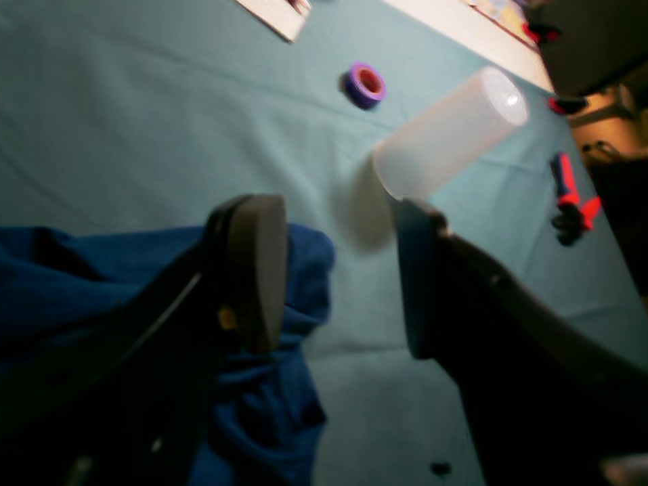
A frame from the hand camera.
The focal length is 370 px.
From this photo, how wide is the purple tape roll seen at (363, 83)? roughly 1.9 inches
Quick one: is the frosted cylinder seen at (441, 141) under 5 inches wide? yes
Which is nearer to the camera, would you say: the frosted cylinder seen at (441, 141) or the purple tape roll seen at (363, 83)? the frosted cylinder
